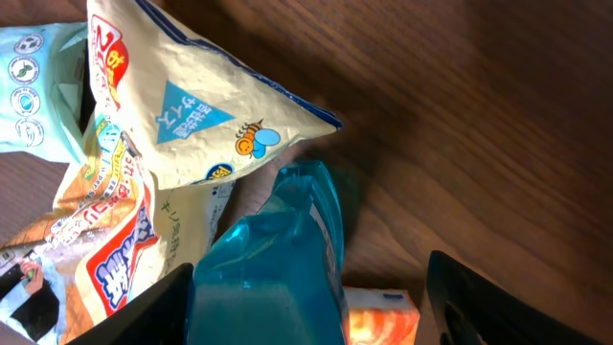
[request] Given the surface at (197, 168) and the surface at (485, 156), return the one farther from the camera.
[reply] surface at (485, 156)
[request] Measure the surface at (283, 70) to the surface at (584, 254), straight line. Use inches.
[reply] 9
[request] Depth reading at the surface at (283, 70), in inches?
[reply] 7
[request] Checking: how far is the surface at (584, 254) from my camera right now, in inches?
[reply] 8
